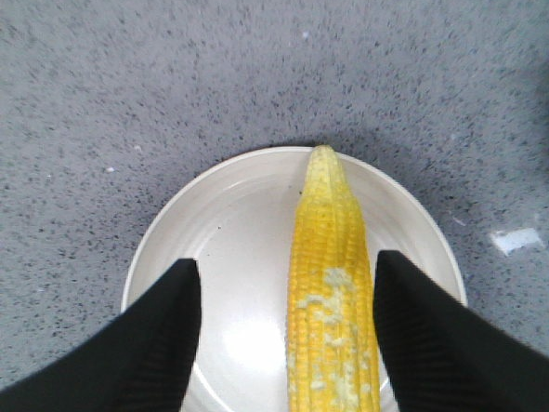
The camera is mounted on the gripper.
### Along the approach axis only, how far from the fingertips to the shallow round plate at pixel (228,220)? I need it in cm. Answer in JSON.
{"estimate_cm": 15.4}

### Along the approach axis only, how far from the fingertips to the corn? I need it in cm. Answer in JSON.
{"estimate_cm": 8.7}

### What would it take, sideways and vertically, for the arm to point at the corn? I need it in cm. Answer in JSON. Use signs: + is left and up.
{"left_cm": -2.4, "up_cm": -9.2}

### Should the TCP slide left or right to align with the shallow round plate at pixel (228,220)? Answer in JSON.
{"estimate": "left"}

